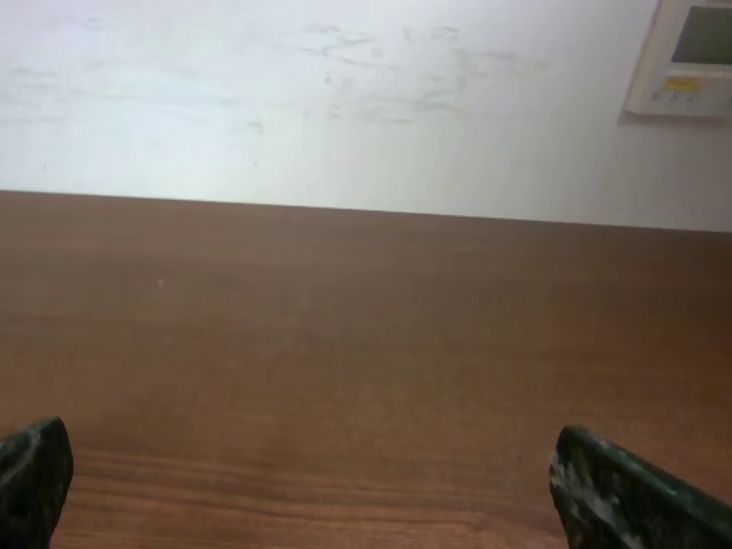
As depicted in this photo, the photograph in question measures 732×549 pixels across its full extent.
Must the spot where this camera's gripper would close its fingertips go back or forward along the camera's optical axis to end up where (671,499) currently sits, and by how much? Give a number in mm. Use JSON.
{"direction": "back", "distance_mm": 23}

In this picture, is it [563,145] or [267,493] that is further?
[563,145]

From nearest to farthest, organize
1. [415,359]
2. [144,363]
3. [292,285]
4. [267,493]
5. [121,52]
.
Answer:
[267,493] < [144,363] < [415,359] < [292,285] < [121,52]

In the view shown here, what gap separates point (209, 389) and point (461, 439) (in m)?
0.170

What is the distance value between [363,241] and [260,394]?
0.259 metres

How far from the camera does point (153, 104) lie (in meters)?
0.547

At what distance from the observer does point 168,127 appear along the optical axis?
561mm

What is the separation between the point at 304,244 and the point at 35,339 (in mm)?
270

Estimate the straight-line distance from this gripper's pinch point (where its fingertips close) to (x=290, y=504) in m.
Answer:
0.197

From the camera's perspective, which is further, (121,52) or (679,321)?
(121,52)

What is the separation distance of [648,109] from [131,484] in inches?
24.47

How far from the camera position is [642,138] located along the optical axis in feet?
1.981

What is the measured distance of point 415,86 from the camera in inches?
21.95

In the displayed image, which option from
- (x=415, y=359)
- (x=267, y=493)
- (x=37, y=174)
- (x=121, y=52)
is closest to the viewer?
(x=267, y=493)

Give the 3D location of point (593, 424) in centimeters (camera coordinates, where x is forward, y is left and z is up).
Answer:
(34.9, -15.2, -10.1)

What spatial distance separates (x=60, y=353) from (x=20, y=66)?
0.373 meters

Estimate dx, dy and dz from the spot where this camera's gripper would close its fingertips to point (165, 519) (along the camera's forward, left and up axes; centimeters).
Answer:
(15.5, 9.5, -9.4)

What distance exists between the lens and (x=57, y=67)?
518 millimetres

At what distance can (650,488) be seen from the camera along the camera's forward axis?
75 mm

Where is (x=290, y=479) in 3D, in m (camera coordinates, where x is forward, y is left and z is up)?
(0.280, 0.043, -0.117)

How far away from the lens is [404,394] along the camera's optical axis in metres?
0.353

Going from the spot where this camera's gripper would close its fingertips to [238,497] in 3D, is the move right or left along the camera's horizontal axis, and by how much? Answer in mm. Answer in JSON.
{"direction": "left", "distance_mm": 60}

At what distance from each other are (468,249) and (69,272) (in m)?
0.410

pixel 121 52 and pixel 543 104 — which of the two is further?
pixel 543 104

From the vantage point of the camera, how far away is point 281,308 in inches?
16.79

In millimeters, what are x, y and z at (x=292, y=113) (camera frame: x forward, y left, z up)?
(563, 86, 185)

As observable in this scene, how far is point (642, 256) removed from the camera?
588 millimetres
